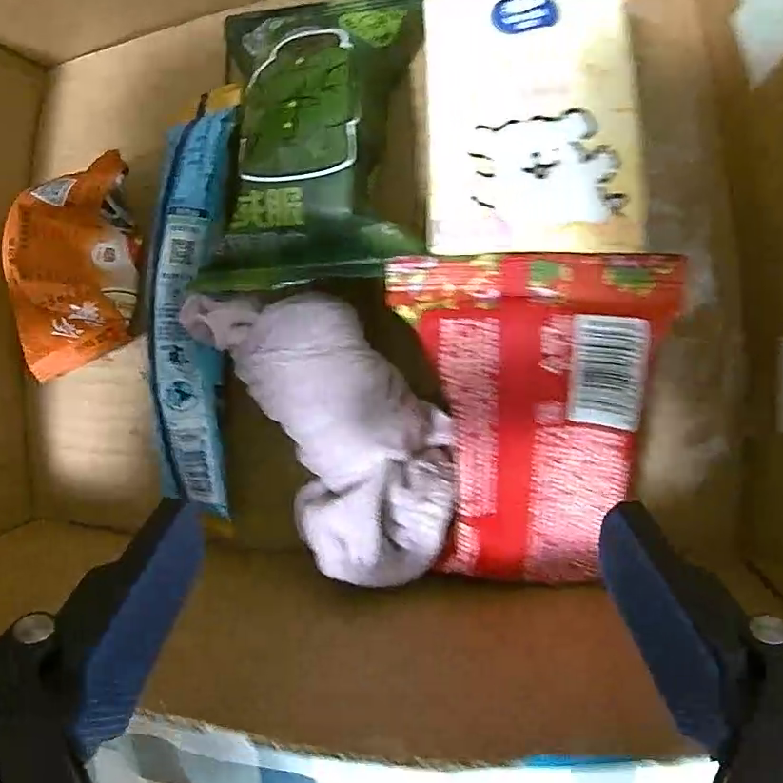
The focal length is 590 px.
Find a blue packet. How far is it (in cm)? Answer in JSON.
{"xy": [185, 313], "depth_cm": 18.9}
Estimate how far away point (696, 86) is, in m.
0.18
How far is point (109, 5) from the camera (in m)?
0.20
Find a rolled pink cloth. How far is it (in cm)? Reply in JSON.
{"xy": [357, 437], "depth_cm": 17.5}
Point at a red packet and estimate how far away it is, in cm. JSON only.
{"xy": [538, 408], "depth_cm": 15.0}
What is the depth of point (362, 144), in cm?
17.0
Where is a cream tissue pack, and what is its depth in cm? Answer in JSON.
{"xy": [538, 123], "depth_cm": 14.9}
